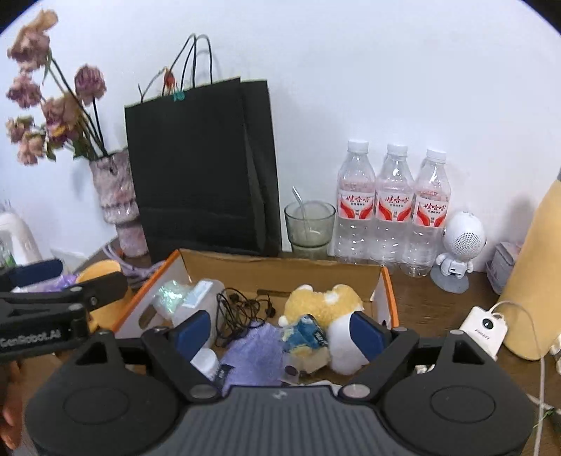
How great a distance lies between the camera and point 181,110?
0.331m

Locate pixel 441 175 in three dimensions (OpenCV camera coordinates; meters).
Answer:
(0.248, -0.121, 0.337)

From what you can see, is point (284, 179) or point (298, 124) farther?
point (284, 179)

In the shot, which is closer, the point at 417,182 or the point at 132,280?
the point at 417,182

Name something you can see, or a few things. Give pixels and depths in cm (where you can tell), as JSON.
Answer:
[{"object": "yellow jug", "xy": [536, 280]}, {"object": "small white round jar", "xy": [205, 361], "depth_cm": 28.8}, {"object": "glass", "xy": [309, 224]}, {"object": "white charger", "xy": [485, 328], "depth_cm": 26.4}, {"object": "purple cloth", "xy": [254, 350], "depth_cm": 30.9}]

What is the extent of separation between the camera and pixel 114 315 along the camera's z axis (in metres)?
0.352

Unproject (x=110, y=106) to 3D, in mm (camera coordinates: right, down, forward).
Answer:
(-415, -355, 454)

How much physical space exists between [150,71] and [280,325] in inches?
21.48

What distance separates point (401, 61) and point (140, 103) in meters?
0.429

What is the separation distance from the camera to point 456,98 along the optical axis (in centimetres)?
28.9

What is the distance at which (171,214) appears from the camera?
43.2cm

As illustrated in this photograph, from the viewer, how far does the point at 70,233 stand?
799 millimetres

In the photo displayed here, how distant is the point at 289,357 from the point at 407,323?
0.188 meters

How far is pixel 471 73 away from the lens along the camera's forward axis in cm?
25.5

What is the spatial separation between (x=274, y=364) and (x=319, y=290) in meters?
0.144

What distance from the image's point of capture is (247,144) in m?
0.334

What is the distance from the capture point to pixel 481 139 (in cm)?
30.8
